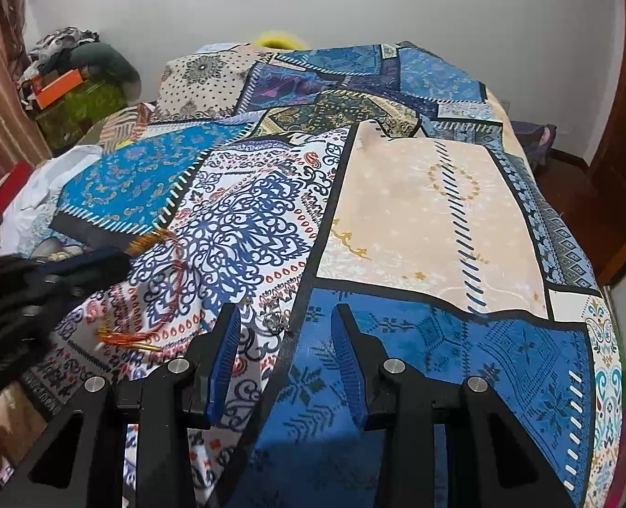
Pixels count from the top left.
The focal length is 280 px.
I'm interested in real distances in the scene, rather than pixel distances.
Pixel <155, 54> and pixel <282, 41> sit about 0.746 m from each other.
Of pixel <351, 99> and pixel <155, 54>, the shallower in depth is pixel <351, 99>.
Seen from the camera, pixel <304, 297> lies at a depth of 0.147 m.
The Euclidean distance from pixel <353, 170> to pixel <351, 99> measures 0.257 m.
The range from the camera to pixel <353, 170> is 0.222 m.
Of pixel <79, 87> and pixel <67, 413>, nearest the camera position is pixel <67, 413>.
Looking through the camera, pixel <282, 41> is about 1.112 m away.
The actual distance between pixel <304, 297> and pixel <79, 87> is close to 1.697 m.
